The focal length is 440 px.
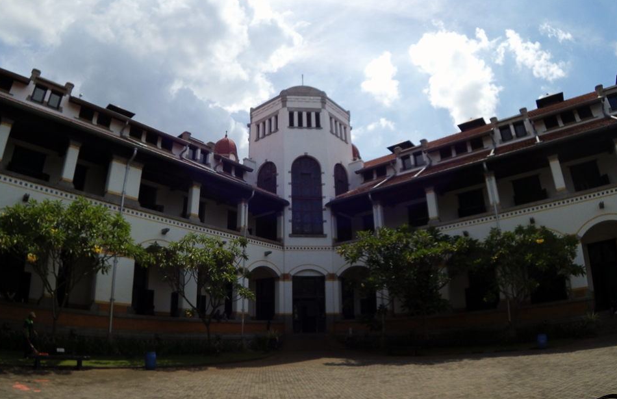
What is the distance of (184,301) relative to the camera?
2377 cm

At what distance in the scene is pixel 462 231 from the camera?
25.5 meters

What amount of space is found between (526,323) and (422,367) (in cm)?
894

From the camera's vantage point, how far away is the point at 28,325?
1421 centimetres

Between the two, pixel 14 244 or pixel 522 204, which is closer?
pixel 14 244

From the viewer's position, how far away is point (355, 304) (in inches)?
1197

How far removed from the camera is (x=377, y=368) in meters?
16.2

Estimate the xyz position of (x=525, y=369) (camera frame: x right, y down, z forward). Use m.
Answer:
(6.34, 4.96, 13.10)

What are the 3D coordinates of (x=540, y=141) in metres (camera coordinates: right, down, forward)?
(13.23, -3.32, 25.13)

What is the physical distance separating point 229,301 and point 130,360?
1078 cm

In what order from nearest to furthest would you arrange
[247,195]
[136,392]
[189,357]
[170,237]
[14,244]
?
1. [136,392]
2. [14,244]
3. [189,357]
4. [170,237]
5. [247,195]

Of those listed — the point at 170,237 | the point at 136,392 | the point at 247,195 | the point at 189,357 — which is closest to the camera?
the point at 136,392

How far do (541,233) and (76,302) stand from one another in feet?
71.0

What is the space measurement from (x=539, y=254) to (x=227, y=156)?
2445 centimetres

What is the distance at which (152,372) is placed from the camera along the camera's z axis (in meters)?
14.9

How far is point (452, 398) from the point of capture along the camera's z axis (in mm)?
10226

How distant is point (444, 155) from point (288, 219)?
11.6m

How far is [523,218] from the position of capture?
23463 millimetres

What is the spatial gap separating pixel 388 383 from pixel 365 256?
36.5ft

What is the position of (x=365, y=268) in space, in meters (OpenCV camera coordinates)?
(3.35, 4.02, 26.21)

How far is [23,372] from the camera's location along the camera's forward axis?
487 inches

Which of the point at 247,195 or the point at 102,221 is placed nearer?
the point at 102,221
